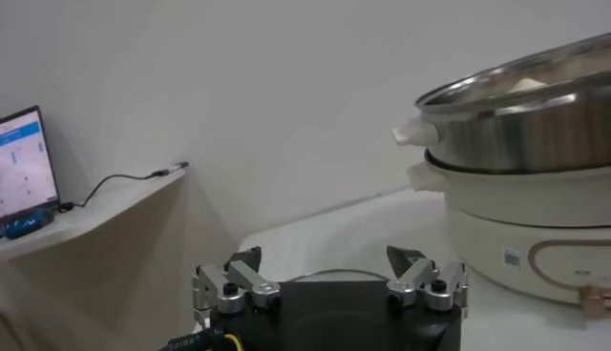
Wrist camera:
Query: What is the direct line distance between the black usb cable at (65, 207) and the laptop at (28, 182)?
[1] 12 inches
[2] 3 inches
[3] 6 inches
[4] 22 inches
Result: [3] 6 inches
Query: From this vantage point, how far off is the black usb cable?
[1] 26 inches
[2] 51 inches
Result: [1] 26 inches
